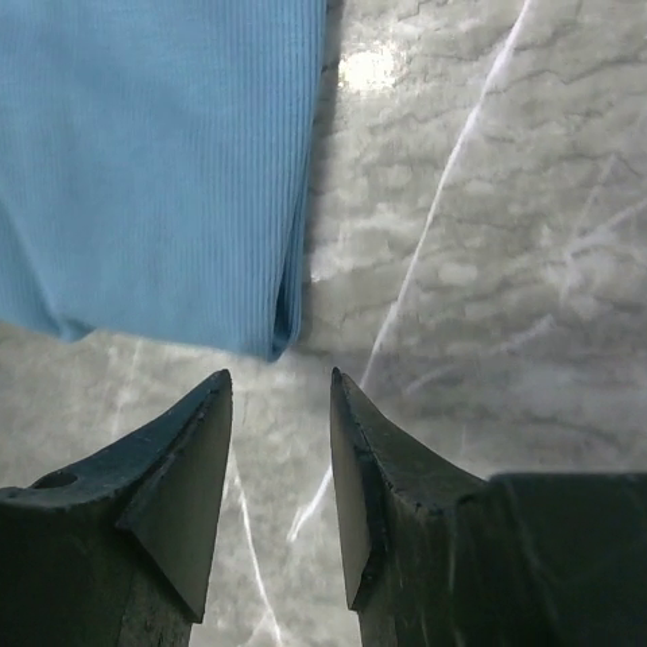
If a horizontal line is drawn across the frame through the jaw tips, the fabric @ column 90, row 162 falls above it.
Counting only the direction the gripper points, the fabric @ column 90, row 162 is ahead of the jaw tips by 4.8 cm.
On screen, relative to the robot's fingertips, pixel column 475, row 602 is lower.
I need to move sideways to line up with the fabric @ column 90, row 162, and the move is 5.3 cm to the left.
